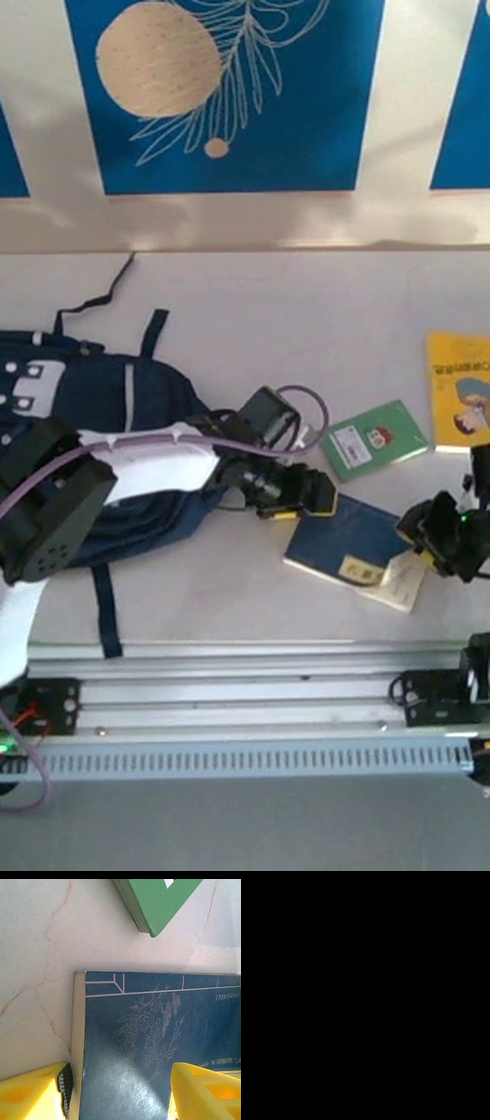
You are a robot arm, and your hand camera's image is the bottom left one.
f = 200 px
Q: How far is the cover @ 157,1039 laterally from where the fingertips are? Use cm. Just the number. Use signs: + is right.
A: 2.2
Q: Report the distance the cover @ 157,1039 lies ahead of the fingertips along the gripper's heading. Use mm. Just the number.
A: 27
